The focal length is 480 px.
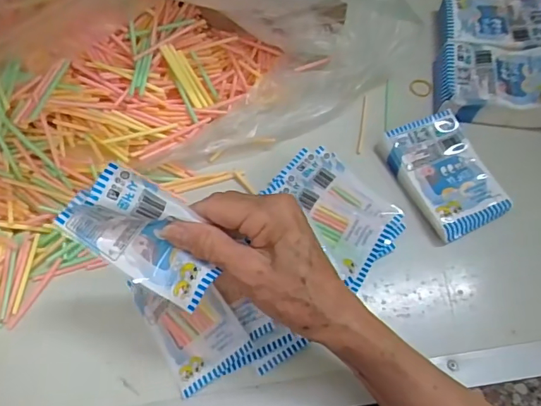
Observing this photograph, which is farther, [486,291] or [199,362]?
[486,291]

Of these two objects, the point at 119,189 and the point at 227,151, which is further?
the point at 227,151

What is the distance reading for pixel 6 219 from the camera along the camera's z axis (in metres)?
0.395

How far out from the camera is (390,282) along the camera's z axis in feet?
1.277

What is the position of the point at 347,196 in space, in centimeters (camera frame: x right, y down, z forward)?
(6.4, -0.5, 40.0)

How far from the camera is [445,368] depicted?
0.361 m

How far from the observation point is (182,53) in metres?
0.426

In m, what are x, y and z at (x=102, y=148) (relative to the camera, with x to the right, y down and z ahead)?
(-0.143, -0.046, 0.408)

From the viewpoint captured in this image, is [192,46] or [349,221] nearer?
[349,221]

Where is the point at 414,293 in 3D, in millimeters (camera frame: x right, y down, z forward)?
(117, 73, 388)

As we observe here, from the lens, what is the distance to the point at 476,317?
0.712 m

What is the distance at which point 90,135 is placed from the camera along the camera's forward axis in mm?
411

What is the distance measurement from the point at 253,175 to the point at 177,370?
17.3cm

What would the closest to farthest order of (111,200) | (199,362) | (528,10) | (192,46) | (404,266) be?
(111,200) < (199,362) < (404,266) < (192,46) < (528,10)

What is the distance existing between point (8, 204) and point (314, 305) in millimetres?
276

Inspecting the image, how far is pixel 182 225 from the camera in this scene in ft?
0.944

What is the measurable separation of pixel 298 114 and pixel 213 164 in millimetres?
88

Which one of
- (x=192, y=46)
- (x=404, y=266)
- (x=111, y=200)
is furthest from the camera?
(x=192, y=46)

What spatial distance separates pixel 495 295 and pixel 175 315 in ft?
1.647

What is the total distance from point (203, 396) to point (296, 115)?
243 millimetres

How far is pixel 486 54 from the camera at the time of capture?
458 mm

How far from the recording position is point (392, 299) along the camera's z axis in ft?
1.270

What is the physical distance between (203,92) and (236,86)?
0.031m
